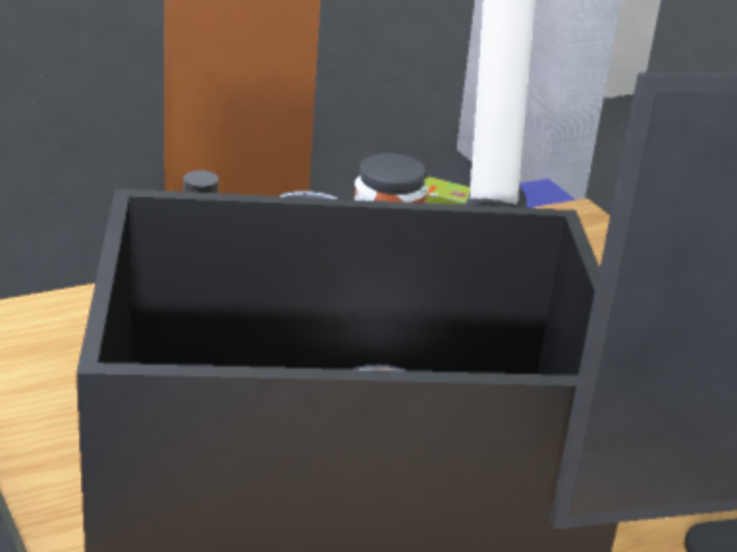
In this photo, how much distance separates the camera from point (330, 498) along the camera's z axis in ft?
3.039

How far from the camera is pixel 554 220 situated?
110.9 centimetres

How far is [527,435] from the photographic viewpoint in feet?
2.982

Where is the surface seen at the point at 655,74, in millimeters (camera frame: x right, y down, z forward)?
(154, -109, 713)

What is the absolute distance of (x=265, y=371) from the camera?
0.877 m

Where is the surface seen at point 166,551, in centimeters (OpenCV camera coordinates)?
(-14.2, 19.4, 94.0)

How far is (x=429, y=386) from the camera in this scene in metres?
0.883

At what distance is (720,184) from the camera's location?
2.475ft

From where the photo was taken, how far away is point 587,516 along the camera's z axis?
0.869 metres

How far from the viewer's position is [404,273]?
1126 millimetres

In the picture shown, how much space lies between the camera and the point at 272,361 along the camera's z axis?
116.3 centimetres
